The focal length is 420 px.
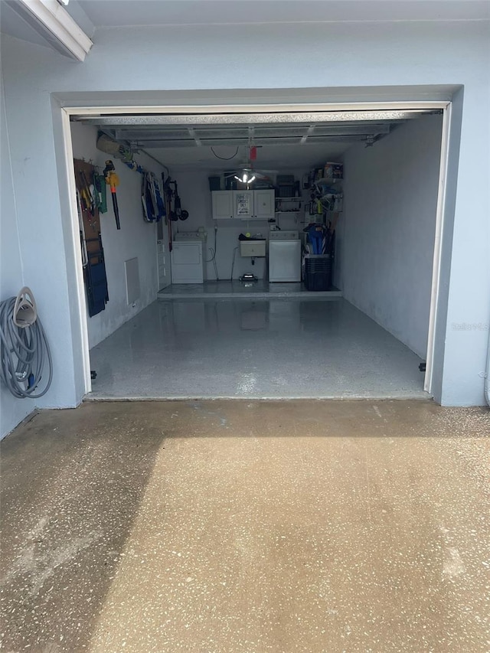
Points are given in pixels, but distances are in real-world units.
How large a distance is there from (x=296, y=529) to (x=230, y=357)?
247 cm

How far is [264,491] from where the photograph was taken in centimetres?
213

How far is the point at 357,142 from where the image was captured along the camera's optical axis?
5.76 m

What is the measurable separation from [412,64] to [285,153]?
4.36m

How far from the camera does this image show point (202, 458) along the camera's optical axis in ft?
7.98

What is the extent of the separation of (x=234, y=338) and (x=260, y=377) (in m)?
1.37

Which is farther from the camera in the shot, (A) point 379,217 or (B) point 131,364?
(A) point 379,217

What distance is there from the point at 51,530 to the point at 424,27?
11.4 feet

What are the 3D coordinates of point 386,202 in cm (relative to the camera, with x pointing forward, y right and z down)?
(512, 172, -151)

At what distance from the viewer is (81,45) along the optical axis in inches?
99.7

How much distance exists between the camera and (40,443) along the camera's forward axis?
263cm

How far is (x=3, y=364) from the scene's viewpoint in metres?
2.56

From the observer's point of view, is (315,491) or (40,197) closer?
(315,491)

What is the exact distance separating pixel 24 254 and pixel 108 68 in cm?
134

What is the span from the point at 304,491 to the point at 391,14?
109 inches

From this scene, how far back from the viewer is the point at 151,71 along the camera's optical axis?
2.66 meters

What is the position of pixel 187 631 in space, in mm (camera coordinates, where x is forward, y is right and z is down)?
(1398, -192, 1017)

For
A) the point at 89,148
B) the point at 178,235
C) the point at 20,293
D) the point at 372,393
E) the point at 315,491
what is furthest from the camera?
the point at 178,235

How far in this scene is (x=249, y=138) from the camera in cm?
504

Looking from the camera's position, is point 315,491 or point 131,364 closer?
point 315,491

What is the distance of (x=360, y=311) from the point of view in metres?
6.38

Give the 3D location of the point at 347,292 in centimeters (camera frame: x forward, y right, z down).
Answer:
(733, 180, -60)

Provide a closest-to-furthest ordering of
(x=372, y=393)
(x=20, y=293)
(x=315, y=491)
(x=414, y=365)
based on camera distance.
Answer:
(x=315, y=491)
(x=20, y=293)
(x=372, y=393)
(x=414, y=365)
